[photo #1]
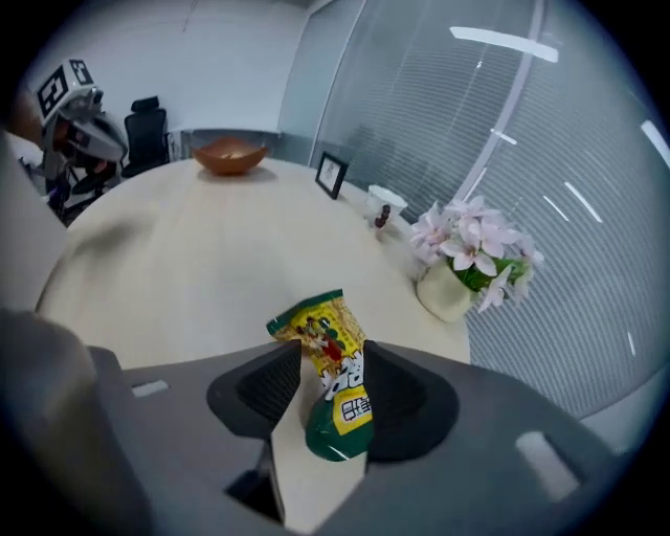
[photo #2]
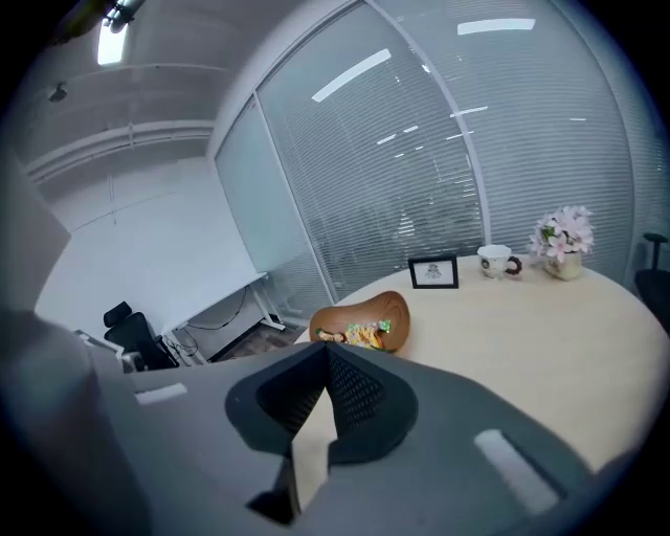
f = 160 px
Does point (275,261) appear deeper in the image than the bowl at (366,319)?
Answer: Yes
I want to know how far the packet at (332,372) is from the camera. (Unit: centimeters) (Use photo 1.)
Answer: 12.9 cm
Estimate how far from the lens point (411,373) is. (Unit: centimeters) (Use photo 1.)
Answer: 5.4 cm
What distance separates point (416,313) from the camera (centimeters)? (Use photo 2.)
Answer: 40.2 cm
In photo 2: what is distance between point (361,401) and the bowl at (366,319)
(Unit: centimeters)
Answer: 37.0 cm
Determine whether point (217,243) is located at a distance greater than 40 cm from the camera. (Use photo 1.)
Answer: No
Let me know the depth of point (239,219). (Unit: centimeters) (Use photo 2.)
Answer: 164.2 cm
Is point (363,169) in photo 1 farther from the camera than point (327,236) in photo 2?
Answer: No
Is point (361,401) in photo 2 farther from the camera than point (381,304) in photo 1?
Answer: No
